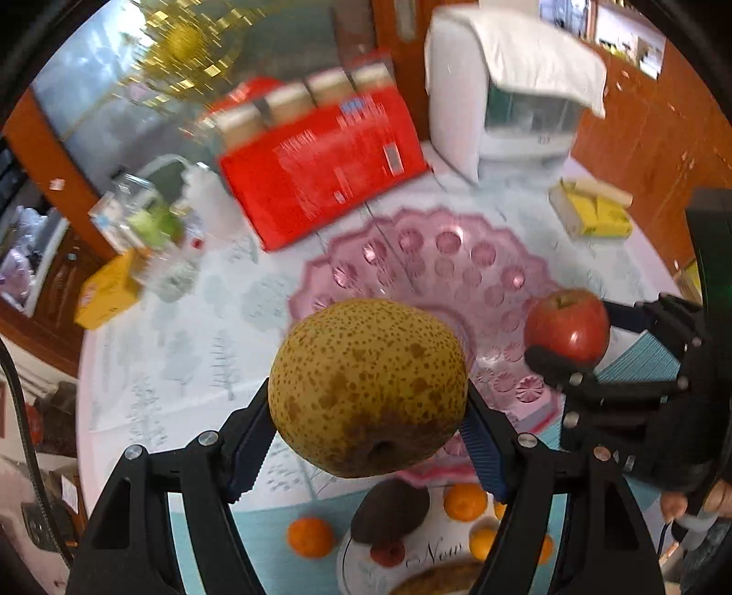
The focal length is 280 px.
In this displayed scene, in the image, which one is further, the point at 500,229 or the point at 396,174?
the point at 396,174

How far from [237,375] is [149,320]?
0.215 metres

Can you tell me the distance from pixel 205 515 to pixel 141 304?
492 mm

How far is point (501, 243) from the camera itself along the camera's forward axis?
27.8 centimetres

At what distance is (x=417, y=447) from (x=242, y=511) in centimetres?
27.3

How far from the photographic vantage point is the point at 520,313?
263 mm

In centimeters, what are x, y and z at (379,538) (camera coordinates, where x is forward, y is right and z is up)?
(17.8, 1.3, -19.0)

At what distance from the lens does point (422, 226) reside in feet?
0.998

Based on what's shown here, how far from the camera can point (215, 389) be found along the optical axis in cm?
29.7

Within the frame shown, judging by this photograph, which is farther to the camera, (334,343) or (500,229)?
(500,229)

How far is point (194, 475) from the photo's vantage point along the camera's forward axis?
0.053 meters

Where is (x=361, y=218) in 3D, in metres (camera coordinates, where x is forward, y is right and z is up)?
(0.393, -0.004, 0.133)

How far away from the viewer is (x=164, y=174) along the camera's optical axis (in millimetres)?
335

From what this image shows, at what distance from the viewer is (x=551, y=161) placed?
38.0cm

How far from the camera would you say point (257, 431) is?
0.264 ft

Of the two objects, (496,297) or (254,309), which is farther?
(254,309)

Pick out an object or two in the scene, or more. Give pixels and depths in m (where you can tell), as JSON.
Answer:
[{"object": "dark avocado", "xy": [391, 511], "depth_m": 0.182}, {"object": "pink glass bowl", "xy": [439, 256]}, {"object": "speckled brown pear", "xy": [368, 387], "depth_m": 0.069}, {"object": "white plate", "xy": [439, 556]}, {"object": "red carton", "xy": [320, 170], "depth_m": 0.322}]

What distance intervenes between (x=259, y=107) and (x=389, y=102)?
17.4 cm
